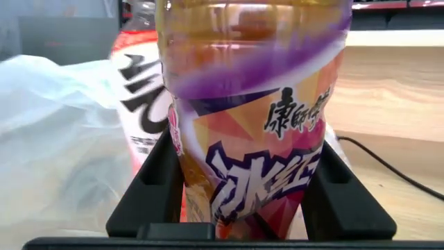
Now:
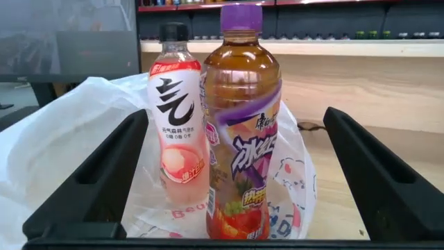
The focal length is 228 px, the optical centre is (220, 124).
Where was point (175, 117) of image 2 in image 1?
[151, 119]
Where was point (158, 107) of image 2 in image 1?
[123, 103]
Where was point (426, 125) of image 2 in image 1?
out of view
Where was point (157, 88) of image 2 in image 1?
[122, 71]
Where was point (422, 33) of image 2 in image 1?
hidden
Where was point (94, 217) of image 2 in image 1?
on the gripper
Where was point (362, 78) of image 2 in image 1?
[392, 80]
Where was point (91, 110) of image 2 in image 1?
[30, 108]
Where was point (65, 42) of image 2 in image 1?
[30, 30]
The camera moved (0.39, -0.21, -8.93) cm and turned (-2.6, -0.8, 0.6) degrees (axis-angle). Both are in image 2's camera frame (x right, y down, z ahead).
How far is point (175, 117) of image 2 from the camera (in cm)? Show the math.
In image 1: (151, 119)
Lens distortion: small
Corrected for the turn = (151, 119) rotated by (2.6, 0.8, -0.6) degrees = (154, 109)
Disparity in x = 154 − 175 = -21 px
Pixels from centre = 154 − 220 = -66 px
Depth = (focal length × move right − pixels from centre × move ahead) / disparity = (228 × 0.39 − (-66) × (-8.93)) / (-21) = (88.92 − 589.38) / (-21) = -500.46 / (-21) = 23.8 cm
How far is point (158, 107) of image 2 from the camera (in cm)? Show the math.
In image 1: (123, 103)
Lens distortion: small
Corrected for the turn = (123, 103) rotated by (2.6, 0.8, -0.6) degrees = (126, 94)
Disparity in x = 126 − 158 = -32 px
Pixels from centre = 126 − 220 = -94 px
Depth = (focal length × move right − pixels from centre × move ahead) / disparity = (228 × 0.39 − (-94) × (-8.93)) / (-32) = (88.92 − 839.42) / (-32) = -750.5 / (-32) = 23.5 cm
